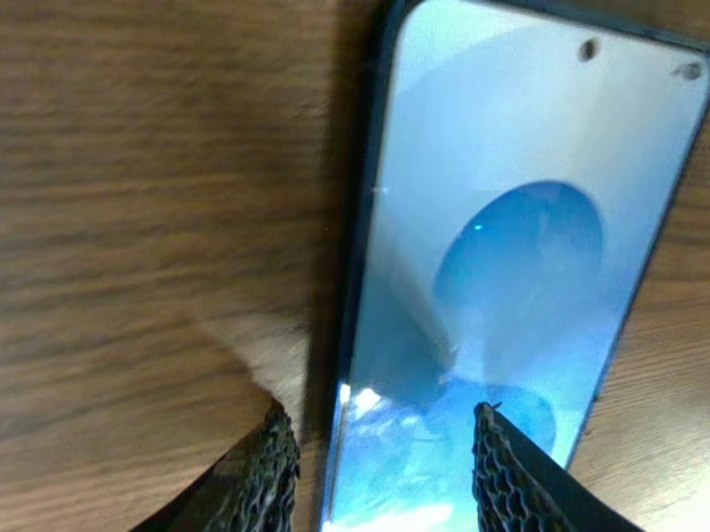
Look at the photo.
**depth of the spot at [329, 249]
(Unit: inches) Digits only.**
3.3

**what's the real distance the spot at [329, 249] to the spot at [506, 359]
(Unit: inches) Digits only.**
1.9

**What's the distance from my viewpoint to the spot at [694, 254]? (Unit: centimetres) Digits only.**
13.1

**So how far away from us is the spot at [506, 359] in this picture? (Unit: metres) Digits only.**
0.102

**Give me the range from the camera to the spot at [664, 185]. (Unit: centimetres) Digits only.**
9.9

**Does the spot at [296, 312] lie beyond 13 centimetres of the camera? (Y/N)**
N.

